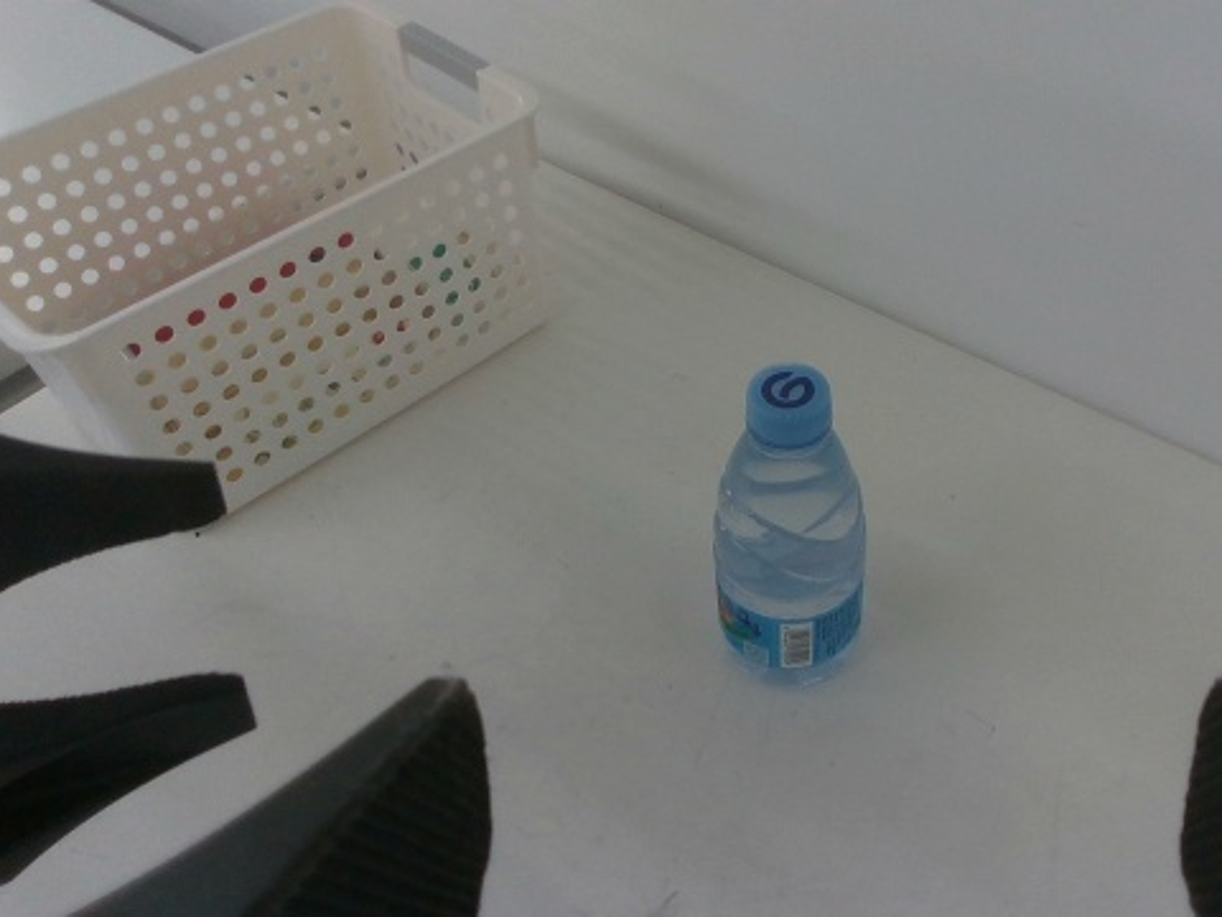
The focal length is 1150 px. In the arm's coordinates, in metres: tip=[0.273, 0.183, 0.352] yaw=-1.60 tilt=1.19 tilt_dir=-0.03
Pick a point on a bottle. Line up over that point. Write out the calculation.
Bottle: at (790, 523)
Spot straight below the gripper: below the picture
Error right in the picture ≈ -0.001 m
Error up in the picture ≈ 0.245 m
Picture right, in the arm's axes = (cos(yaw), sin(yaw)) = (cos(-1.60), sin(-1.60)) = (-0.029, -1.000)
Picture up, in the arm's axes = (-sin(yaw), cos(yaw)) = (1.000, -0.029)
Move = error right × picture right + error up × picture up = -0.001 × (-0.029, -1.000) + 0.245 × (1.000, -0.029) = (0.245, -0.006) m
New position = tip + move = (0.273, 0.183) + (0.245, -0.006) = (0.518, 0.177) m
Length of the move = √(0.245² + (-0.006)²) = 0.245 m
Already lined up (within 0.02 m)? 0.245 ≥ 0.02, so no
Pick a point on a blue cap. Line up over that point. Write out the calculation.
Blue cap: at (790, 396)
Spot straight below the gripper: below the picture
Error right in the picture ≈ -0.002 m
Error up in the picture ≈ 0.264 m
Picture right, in the arm's axes = (cos(yaw), sin(yaw)) = (cos(-1.60), sin(-1.60)) = (-0.029, -1.000)
Picture up, in the arm's axes = (-sin(yaw), cos(yaw)) = (1.000, -0.029)
Move = error right × picture right + error up × picture up = -0.002 × (-0.029, -1.000) + 0.264 × (1.000, -0.029) = (0.264, -0.006) m
New position = tip + move = (0.273, 0.183) + (0.264, -0.006) = (0.537, 0.177) m
Length of the move = √(0.264² + (-0.006)²) = 0.264 m
Already lined up (within 0.02 m)? 0.264 ≥ 0.02, so no
